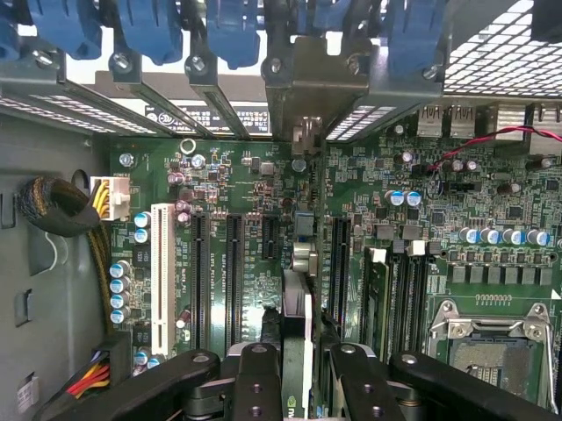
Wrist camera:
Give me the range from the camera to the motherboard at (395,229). 8.0 inches
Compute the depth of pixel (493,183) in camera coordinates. 7.9 inches
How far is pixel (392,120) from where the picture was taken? 5.1 inches
